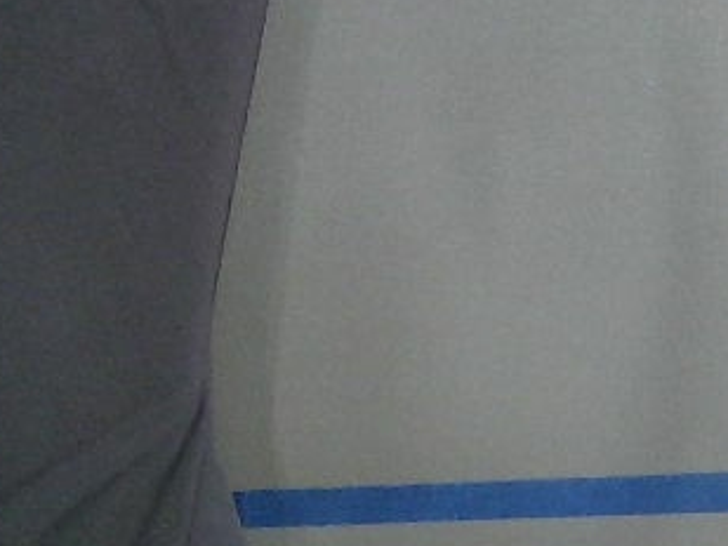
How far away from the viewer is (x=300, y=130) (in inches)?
11.08

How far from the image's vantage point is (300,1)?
0.279m

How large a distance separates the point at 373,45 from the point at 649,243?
8.7cm

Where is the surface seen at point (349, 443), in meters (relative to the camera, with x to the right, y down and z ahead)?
(-0.004, 0.043, 0.285)

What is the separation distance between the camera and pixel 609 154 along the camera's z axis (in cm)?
27.5

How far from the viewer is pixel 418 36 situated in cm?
27.7

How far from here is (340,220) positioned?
282mm

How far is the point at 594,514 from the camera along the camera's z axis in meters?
0.281

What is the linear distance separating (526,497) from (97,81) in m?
0.154

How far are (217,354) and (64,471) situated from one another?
49 millimetres

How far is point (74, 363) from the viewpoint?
0.287 m

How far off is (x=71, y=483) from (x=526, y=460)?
0.117 meters

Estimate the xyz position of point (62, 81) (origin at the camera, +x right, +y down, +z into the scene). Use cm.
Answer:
(-7.9, -5.0, 28.4)

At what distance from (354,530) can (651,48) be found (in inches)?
5.70

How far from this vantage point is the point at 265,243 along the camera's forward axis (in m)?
0.284

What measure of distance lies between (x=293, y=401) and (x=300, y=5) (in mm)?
103

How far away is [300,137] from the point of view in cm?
28.1

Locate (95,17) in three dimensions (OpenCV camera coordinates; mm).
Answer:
(-71, -67, 282)
